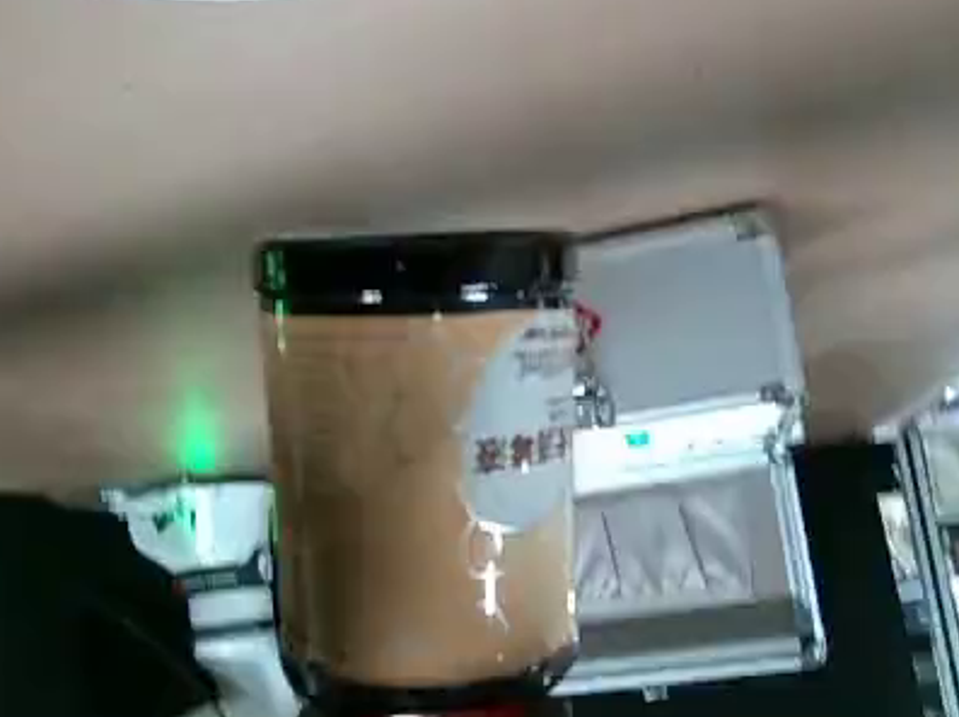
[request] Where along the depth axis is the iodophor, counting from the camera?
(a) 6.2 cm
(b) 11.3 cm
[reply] b
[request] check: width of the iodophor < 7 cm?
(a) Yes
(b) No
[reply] a
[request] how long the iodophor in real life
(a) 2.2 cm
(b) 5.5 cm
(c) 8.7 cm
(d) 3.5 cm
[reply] b
